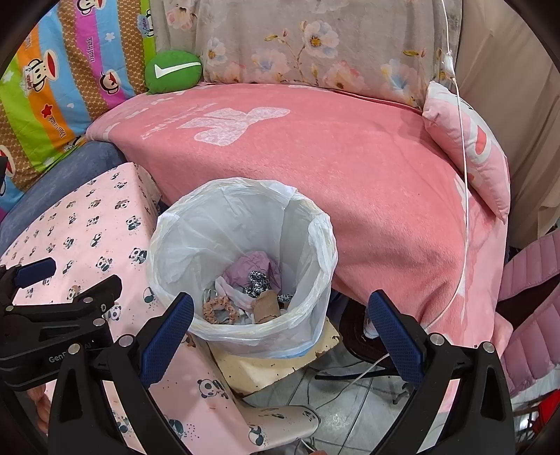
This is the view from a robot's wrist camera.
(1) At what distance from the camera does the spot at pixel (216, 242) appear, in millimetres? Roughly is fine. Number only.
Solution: 400
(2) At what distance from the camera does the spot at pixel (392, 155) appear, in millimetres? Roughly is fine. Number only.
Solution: 380
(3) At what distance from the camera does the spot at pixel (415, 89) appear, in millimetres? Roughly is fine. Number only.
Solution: 556
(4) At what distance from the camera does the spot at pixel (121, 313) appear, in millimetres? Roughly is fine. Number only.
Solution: 203
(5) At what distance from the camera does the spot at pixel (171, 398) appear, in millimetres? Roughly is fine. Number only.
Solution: 149
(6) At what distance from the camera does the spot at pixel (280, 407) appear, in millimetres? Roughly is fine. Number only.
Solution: 282
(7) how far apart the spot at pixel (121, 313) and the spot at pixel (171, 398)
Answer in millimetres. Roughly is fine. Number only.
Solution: 124
